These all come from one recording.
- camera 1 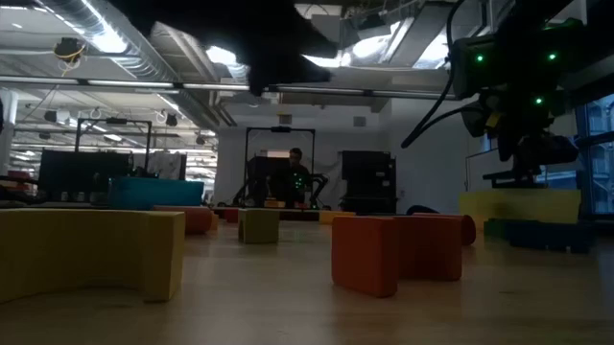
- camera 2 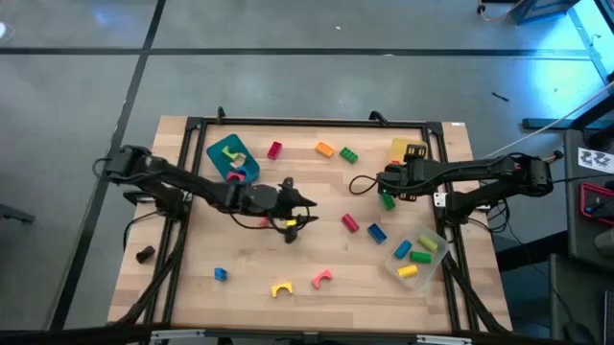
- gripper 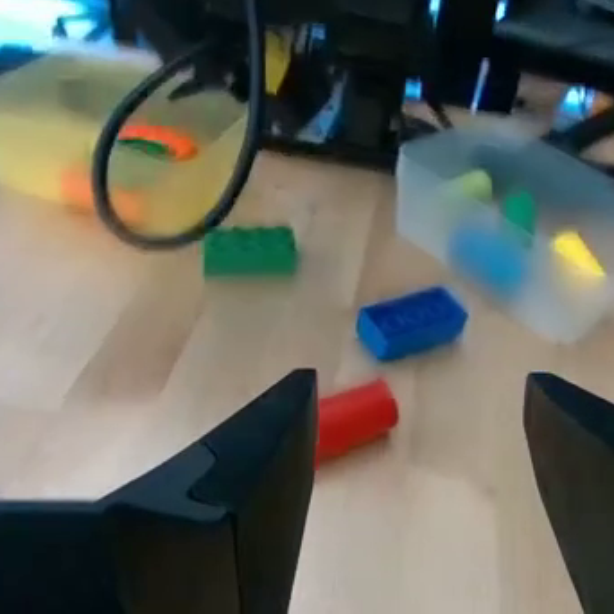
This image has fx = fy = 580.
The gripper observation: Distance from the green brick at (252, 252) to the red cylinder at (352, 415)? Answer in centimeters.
15.2
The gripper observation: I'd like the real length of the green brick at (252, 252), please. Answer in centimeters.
6.5
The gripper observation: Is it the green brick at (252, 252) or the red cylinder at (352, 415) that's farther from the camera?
green brick
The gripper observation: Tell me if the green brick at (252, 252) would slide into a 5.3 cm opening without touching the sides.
Yes
